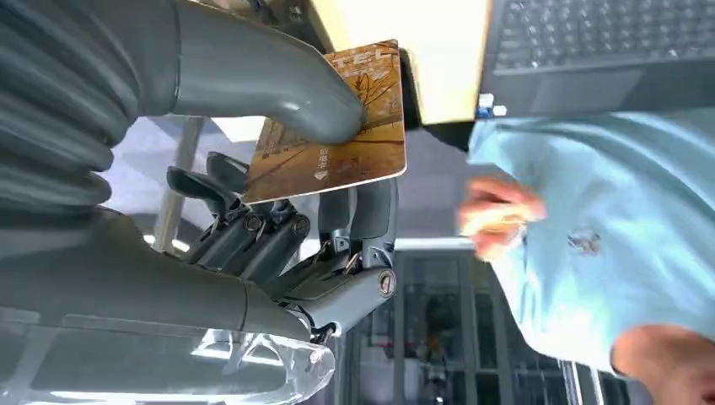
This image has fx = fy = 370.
Operator: How far does the spot at (118, 192) sit from the spot at (570, 145)? (Unit: inches)
Robot: They're about 121.1 inches apart.
Operator: How far into the scene is the spot at (553, 129), counting from the camera? (Unit: inches)
Robot: About 23.7 inches.
Operator: which is deeper the spot at (118, 192) or the spot at (543, 150)
Robot: The spot at (118, 192) is further away.
Operator: camera to the spot at (655, 169) distance pls
(Unit: inches)
Robot: Looks like 20.9 inches.
